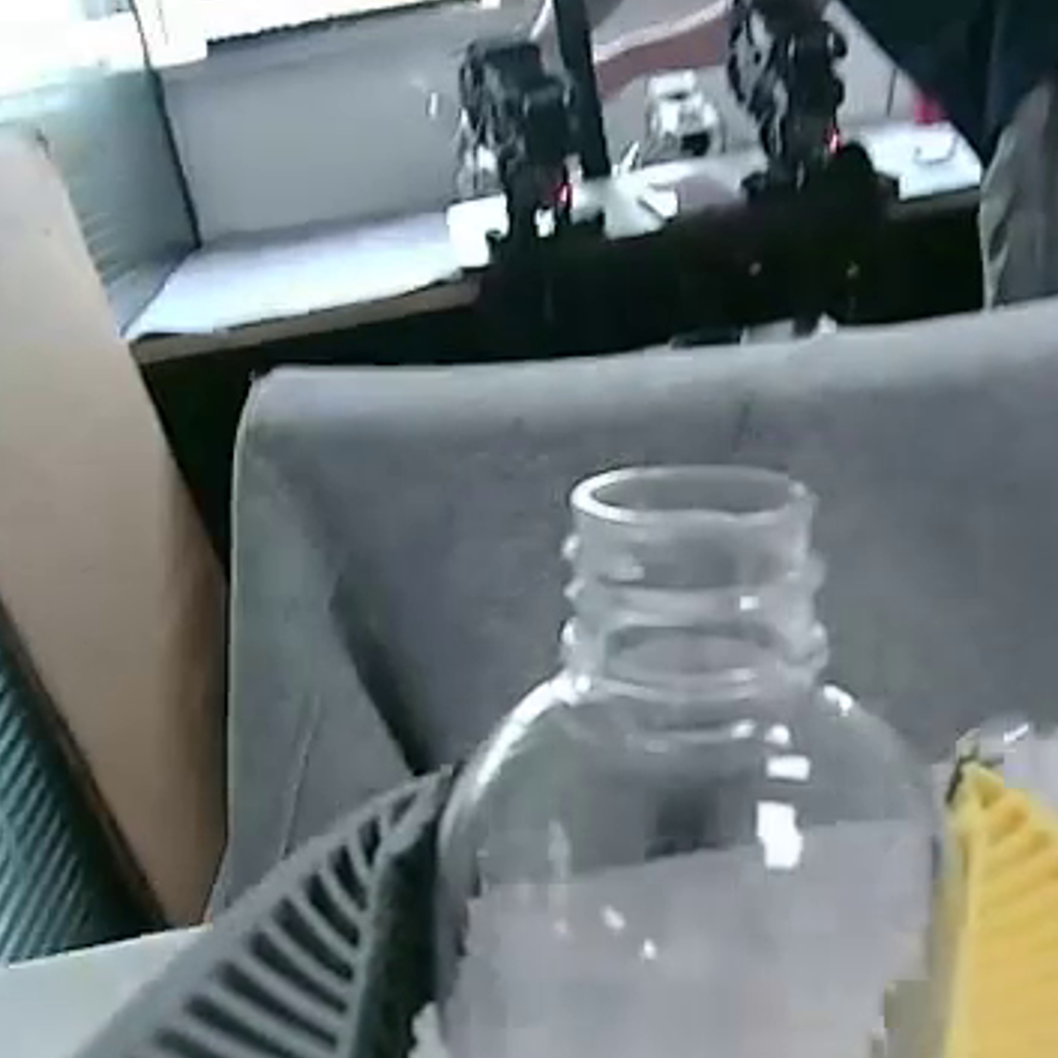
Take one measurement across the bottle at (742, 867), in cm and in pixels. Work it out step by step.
Actual size ≈ 4.0 cm
Endpoints: (439, 867), (936, 867)
Size in the image = 936 - 439 = 497 px
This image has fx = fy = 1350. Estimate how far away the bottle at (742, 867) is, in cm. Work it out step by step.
Depth = focal length · actual size / size in the image = 1350 · 4.0 / 497 = 10.9 cm
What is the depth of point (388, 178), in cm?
234.9
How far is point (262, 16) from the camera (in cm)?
236.6
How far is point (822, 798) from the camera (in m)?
0.105
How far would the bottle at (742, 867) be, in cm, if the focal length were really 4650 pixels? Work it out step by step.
Depth = focal length · actual size / size in the image = 4650 · 4.0 / 497 = 37.4 cm
